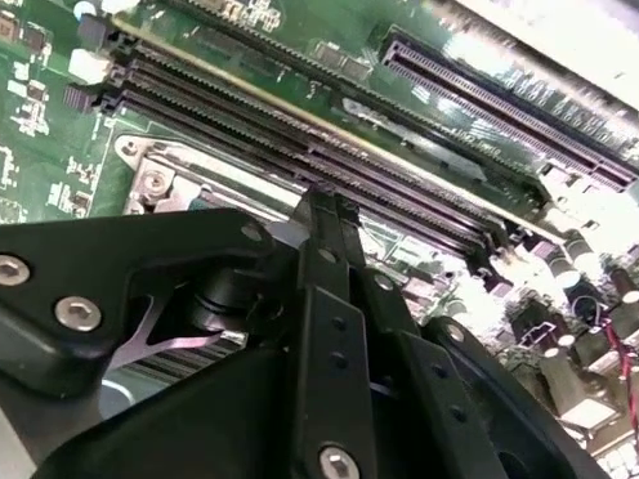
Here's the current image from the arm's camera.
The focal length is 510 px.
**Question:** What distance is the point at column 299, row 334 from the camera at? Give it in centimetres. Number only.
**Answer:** 8

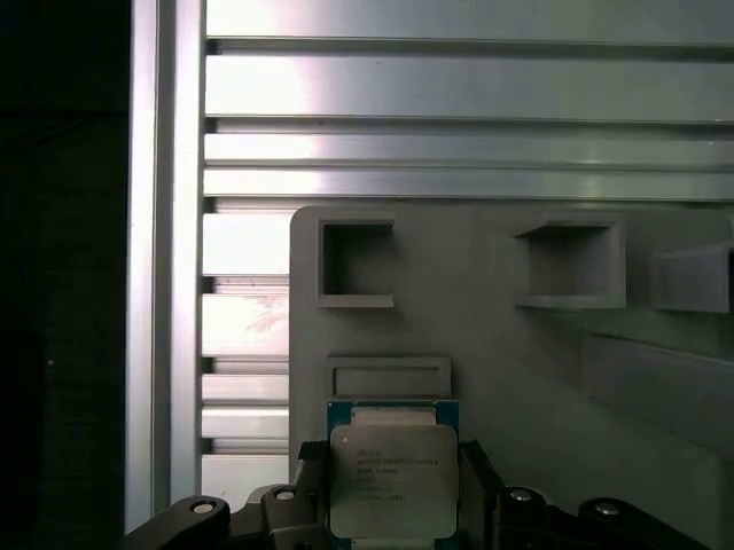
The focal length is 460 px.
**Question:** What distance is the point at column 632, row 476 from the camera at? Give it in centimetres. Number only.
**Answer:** 22

